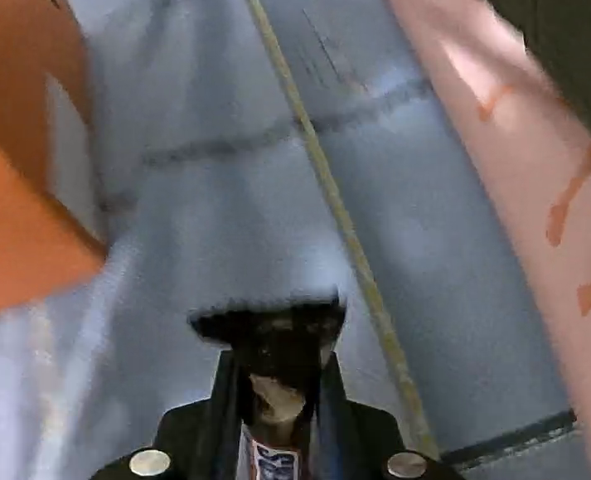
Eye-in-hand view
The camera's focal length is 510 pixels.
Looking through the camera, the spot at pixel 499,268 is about 20 centimetres away.
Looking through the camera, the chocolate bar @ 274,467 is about 11 centimetres away.
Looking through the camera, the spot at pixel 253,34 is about 30 centimetres away.
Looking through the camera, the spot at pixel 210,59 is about 29 centimetres away.
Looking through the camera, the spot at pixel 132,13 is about 34 centimetres away.
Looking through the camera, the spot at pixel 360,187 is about 23 centimetres away.
